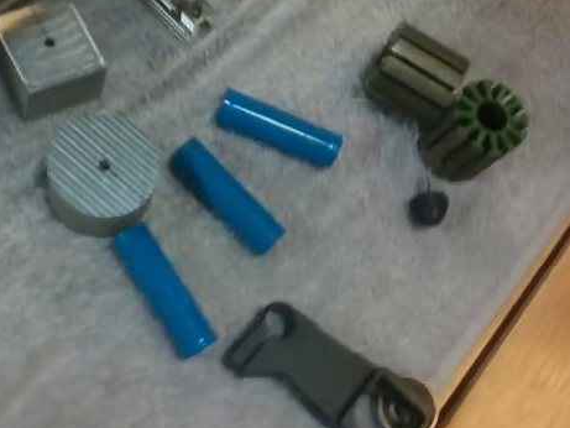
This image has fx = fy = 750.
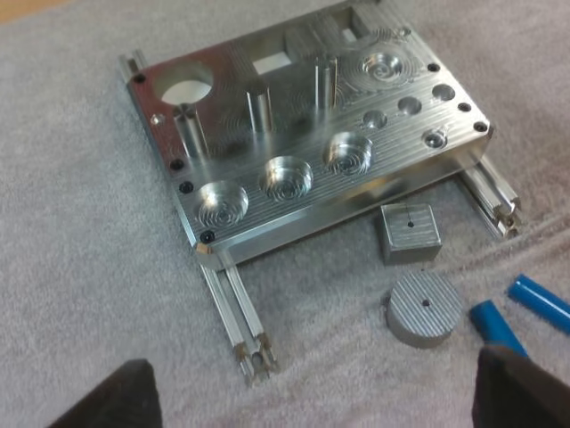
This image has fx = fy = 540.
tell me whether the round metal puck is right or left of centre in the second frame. right
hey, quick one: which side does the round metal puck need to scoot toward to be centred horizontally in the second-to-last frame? right
